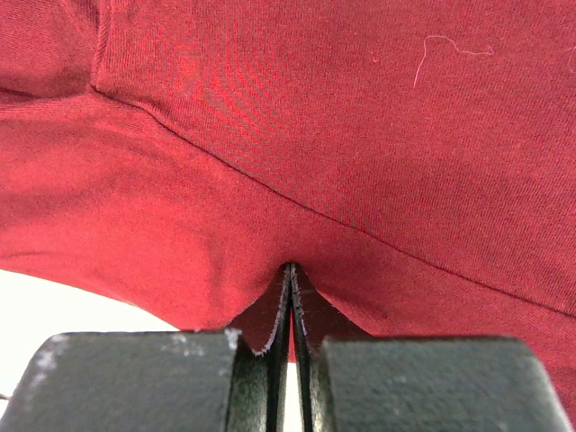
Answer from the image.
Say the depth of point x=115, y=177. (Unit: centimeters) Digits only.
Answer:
14.3
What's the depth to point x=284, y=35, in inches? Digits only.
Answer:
3.8
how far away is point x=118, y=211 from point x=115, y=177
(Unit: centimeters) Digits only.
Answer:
1.5
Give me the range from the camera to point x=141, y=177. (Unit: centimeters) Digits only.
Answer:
14.0
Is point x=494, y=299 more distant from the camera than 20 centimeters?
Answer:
no
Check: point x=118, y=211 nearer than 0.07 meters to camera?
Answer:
no
